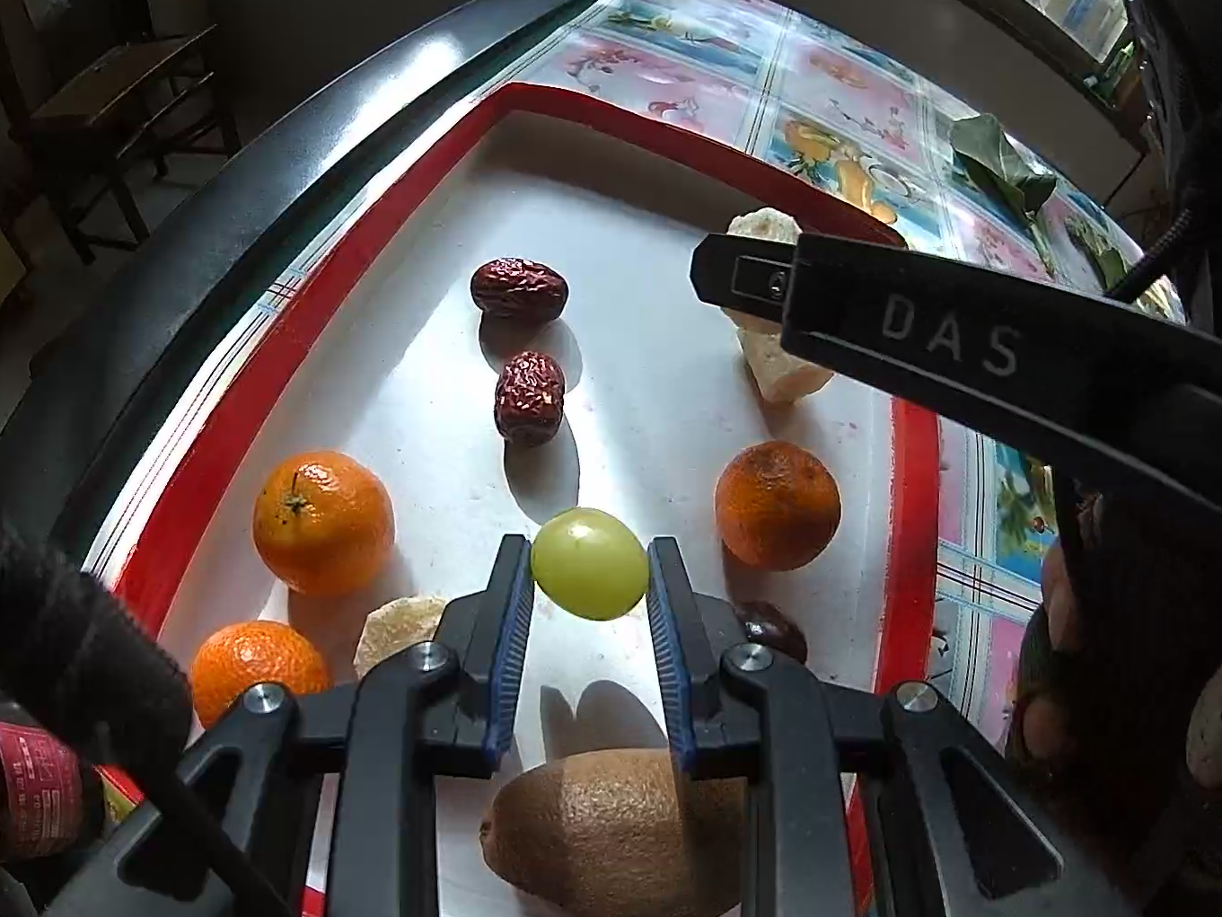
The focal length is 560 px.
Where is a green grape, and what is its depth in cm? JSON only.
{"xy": [591, 563], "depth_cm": 11.2}
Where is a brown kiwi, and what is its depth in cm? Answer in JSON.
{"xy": [616, 838], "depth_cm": 8.3}
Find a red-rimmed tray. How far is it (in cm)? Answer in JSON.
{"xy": [378, 268], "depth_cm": 17.9}
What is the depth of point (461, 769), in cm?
6.4
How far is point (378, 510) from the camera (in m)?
0.125
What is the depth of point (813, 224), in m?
0.230
